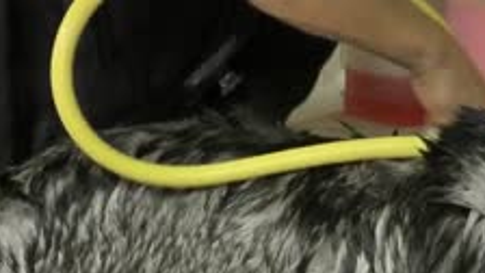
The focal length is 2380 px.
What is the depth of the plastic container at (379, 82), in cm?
268.3
